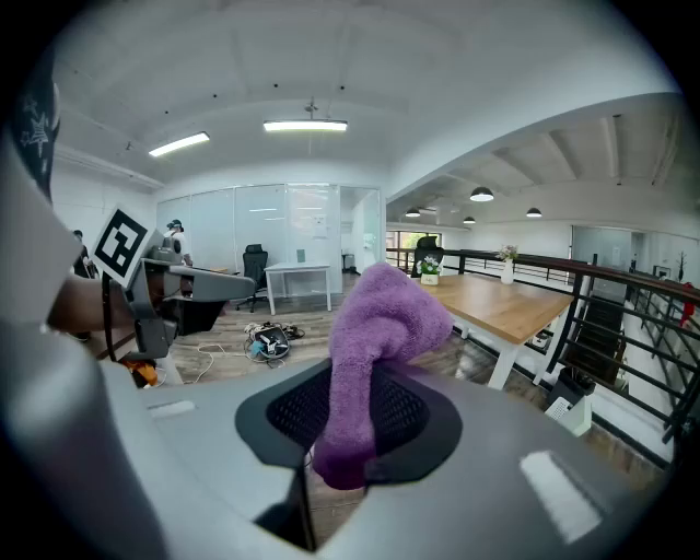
Measured from the camera, the plant at (428,269) is 1.10 meters away.
Looking through the camera, the surface at (278,348) is about 1.47 meters away.
From the viewpoint of this photo, the surface at (370,186) is 3.43 meters away.
Between the surface at (243,212) and the surface at (441,288), the lens is nearest to the surface at (441,288).
The distance from the camera to the surface at (249,173) is 2.88 meters.
From where the picture was taken, the surface at (298,198) is about 3.17 meters away.
The camera sees the surface at (261,245) at a depth of 3.14 meters.
From the surface at (441,288) to the plant at (428,269) it is 0.16 meters.
